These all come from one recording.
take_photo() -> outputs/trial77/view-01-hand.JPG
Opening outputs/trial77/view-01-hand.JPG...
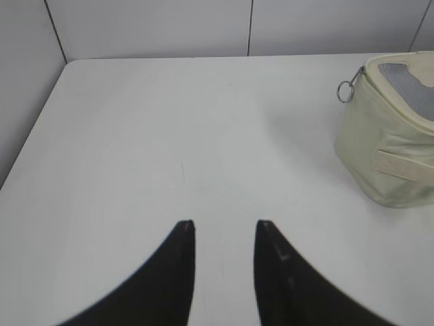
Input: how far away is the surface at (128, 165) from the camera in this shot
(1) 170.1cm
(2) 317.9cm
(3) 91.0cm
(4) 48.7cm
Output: 4
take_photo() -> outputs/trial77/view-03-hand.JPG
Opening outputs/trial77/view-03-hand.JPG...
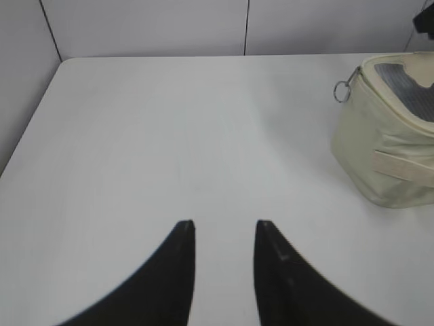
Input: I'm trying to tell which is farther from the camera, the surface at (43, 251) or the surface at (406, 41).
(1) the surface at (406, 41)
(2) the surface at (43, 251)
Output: 1
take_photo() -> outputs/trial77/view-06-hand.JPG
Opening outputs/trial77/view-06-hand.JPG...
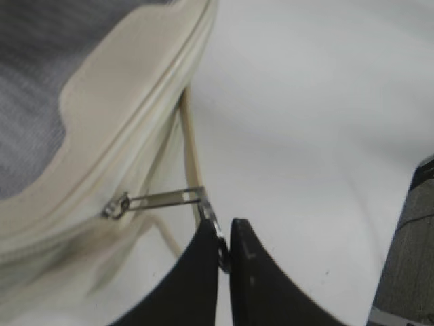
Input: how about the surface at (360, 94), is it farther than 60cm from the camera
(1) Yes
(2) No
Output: 2
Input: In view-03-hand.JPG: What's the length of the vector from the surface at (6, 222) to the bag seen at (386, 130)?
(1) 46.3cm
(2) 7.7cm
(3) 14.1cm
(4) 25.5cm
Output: 1
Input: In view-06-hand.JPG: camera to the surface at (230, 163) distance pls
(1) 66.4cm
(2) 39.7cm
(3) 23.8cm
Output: 3
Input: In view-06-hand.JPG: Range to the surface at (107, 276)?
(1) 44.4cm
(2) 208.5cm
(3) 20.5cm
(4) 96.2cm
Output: 3
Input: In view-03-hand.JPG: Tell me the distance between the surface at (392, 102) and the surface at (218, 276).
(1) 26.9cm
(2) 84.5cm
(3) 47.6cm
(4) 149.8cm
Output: 1
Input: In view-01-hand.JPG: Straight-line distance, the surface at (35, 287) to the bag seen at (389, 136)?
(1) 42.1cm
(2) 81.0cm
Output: 1
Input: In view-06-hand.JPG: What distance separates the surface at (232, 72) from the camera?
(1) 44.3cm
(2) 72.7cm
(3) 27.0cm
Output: 3
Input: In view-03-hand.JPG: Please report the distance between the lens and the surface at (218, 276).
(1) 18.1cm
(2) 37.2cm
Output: 2
